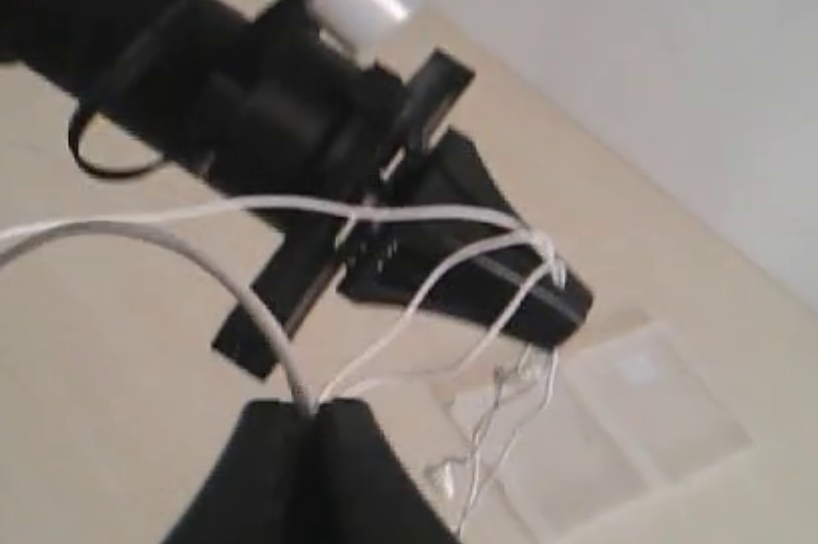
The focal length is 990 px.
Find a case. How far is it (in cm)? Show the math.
Position in the image: (646, 418)
Opposite edges: (562, 366), (643, 496)
Apparent span = sqrt((643 - 562)^2 + (496 - 366)^2) = 153 px
Physical span ≈ 10.2 cm
Depth = focal length * physical span / apparent span = 990 * 10.2 / 153 = 66.0 cm
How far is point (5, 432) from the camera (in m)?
0.64
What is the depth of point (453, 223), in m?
0.34
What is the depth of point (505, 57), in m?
0.95
